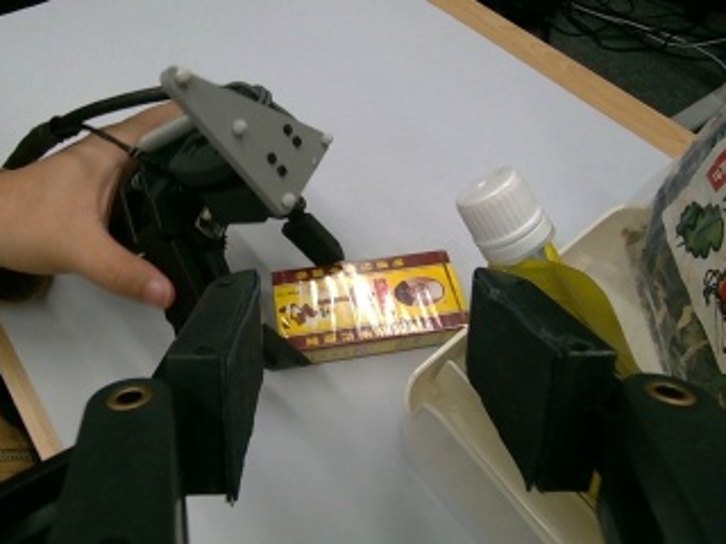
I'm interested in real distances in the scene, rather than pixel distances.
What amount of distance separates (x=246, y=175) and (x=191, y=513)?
0.630ft

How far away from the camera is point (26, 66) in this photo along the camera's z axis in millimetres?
442

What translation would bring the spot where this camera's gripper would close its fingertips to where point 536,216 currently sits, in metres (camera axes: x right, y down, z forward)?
(0.048, -0.022, 0.027)

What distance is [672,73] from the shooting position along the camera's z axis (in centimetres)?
167.1

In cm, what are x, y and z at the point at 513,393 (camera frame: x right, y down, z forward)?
(2.5, 2.0, 8.3)

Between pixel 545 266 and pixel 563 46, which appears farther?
pixel 563 46

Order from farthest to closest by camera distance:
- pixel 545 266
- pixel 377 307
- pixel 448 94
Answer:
1. pixel 448 94
2. pixel 377 307
3. pixel 545 266

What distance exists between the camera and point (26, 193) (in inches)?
9.28

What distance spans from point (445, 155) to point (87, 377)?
32.3 centimetres

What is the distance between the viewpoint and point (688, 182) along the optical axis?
0.279 metres

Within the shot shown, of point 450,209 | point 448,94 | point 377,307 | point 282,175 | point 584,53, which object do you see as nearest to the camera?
point 282,175

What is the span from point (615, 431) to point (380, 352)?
0.254 meters

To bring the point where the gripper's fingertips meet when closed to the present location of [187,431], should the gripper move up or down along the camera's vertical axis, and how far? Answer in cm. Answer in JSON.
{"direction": "down", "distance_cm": 1.7}

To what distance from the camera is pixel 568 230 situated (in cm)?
39.4

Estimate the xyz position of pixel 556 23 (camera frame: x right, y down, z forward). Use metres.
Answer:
(0.670, -0.865, 1.765)

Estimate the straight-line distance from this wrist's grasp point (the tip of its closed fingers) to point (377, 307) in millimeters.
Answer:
204

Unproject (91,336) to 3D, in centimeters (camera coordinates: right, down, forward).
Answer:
(-17.9, 4.3, 31.1)

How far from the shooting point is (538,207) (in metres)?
0.141

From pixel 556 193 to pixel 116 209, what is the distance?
33.1 centimetres

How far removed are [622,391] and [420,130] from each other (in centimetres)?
39.7

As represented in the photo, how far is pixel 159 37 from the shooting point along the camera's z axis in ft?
1.586

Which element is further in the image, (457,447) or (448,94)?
(448,94)

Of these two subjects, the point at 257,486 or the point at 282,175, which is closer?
the point at 282,175

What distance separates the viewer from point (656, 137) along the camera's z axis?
0.478 meters

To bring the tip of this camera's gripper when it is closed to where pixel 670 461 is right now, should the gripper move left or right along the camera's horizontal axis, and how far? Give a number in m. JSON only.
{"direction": "right", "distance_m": 0.035}

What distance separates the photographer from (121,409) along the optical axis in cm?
6.2

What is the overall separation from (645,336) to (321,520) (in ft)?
0.763
